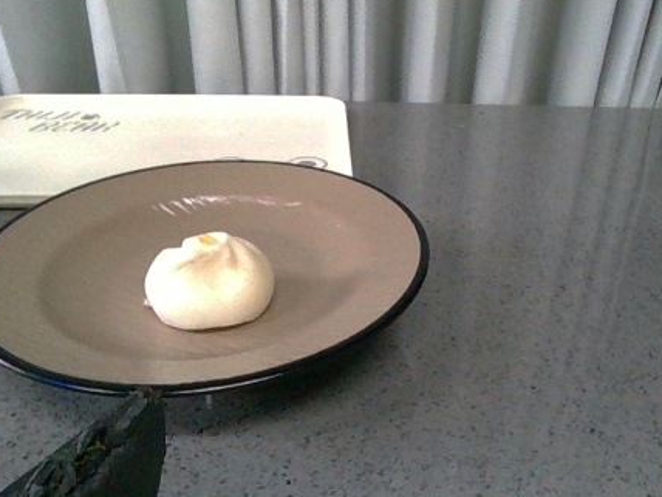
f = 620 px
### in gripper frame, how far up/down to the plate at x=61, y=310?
down 9.1 cm

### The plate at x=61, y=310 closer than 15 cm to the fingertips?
no

